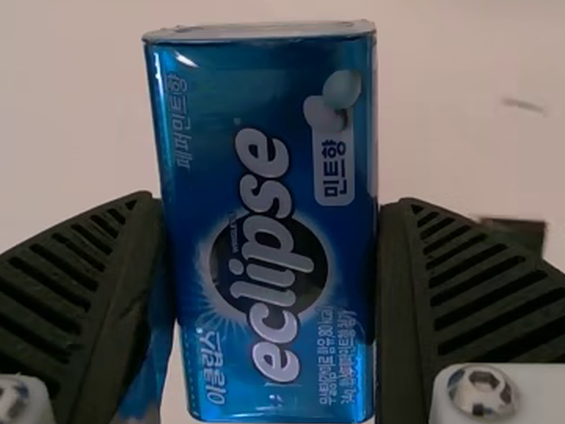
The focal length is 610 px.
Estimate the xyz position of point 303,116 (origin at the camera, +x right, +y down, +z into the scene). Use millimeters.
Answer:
(4, -16, 101)

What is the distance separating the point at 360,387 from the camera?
121 millimetres

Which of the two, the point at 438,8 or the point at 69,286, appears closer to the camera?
the point at 69,286

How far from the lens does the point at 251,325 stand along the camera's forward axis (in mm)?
117

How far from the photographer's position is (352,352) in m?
0.118

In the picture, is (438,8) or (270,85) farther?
(438,8)

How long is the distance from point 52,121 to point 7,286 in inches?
7.64

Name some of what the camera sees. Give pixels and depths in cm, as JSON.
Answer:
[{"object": "blue box", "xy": [270, 107], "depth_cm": 10.1}]

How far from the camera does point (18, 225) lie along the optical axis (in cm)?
28.4

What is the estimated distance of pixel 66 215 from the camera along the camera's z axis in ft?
0.930

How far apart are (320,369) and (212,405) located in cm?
2.3

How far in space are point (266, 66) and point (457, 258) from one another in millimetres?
45

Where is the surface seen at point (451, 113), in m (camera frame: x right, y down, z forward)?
(0.080, -0.047, 0.284)

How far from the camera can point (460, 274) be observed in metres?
0.097

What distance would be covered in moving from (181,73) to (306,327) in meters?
0.052

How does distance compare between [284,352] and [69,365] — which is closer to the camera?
[69,365]

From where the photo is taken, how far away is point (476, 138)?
11.34 inches

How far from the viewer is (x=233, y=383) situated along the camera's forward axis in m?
0.123
